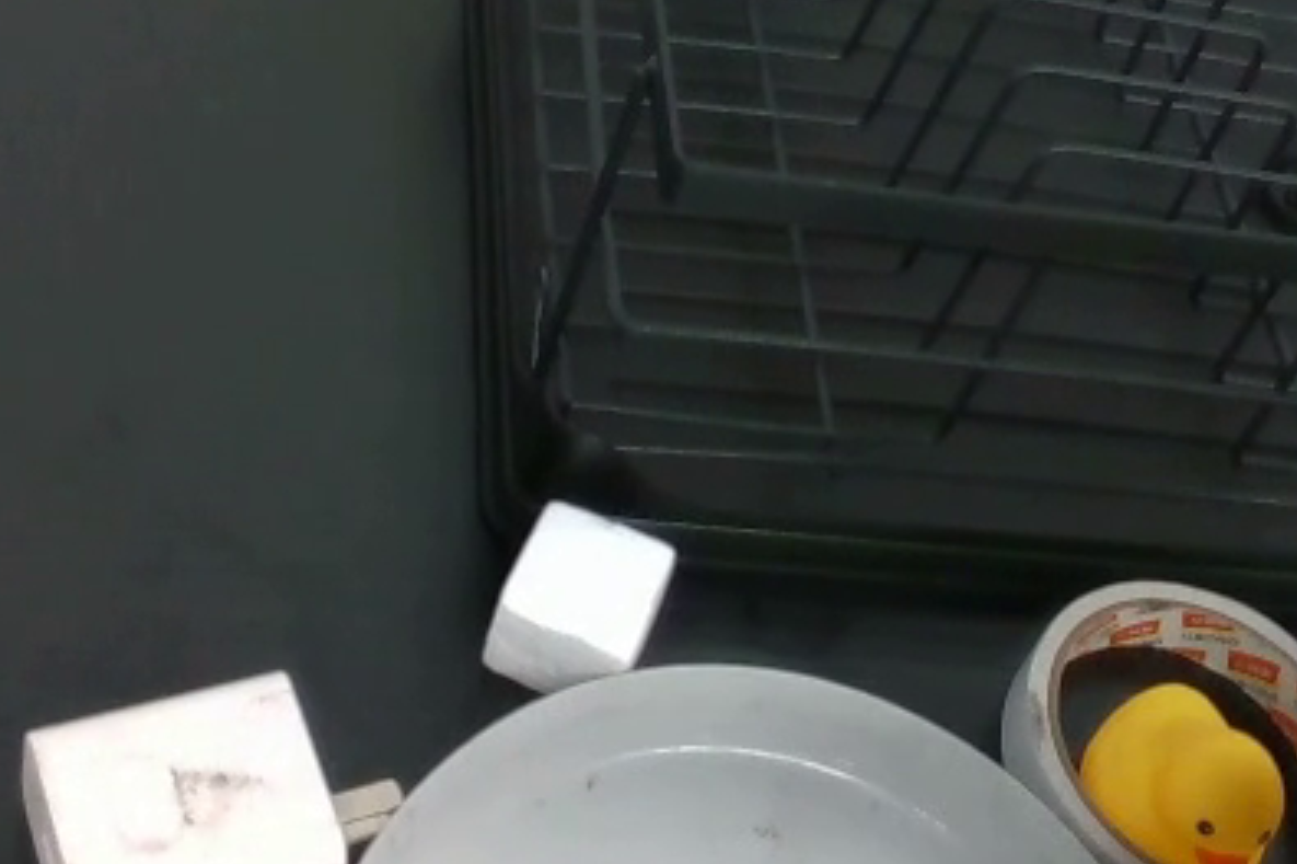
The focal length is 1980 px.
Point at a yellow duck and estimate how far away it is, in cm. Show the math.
Position in the image: (1173, 776)
Edge pixels: (1107, 717), (1261, 851)
Apparent span = √((1261 − 1107)² + (851 − 717)²) = 204 px
True span ≈ 4.9 cm
Depth = focal length × true span / apparent span = 1980 × 4.9 / 204 = 47.6 cm
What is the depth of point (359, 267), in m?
0.56
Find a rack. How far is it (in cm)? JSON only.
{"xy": [1190, 129], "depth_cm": 69.0}
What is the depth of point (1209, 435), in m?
0.58
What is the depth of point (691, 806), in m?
0.46
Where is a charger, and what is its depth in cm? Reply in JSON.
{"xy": [188, 819], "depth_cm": 39.9}
